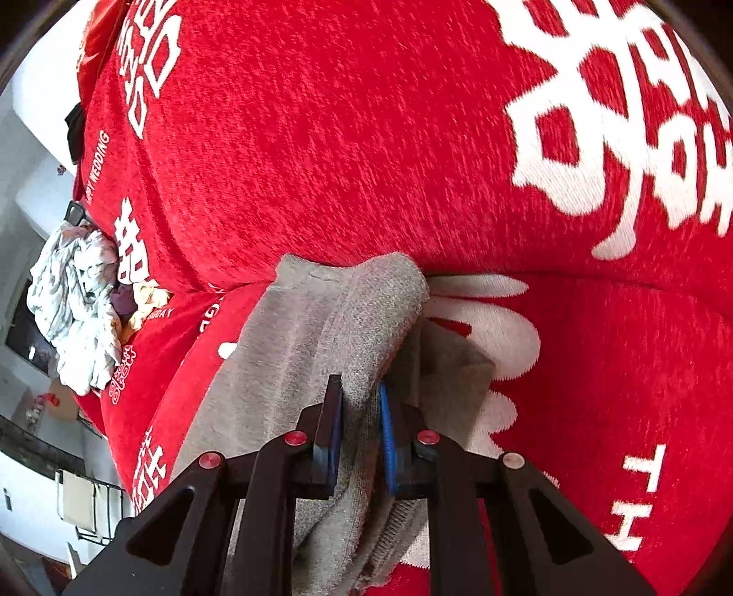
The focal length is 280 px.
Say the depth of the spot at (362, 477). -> ~4.0 inches.
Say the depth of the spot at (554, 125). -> ~3.3 inches.
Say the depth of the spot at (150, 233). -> ~16.1 inches.
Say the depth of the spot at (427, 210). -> ~6.2 inches.
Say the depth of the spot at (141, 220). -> ~16.6 inches.
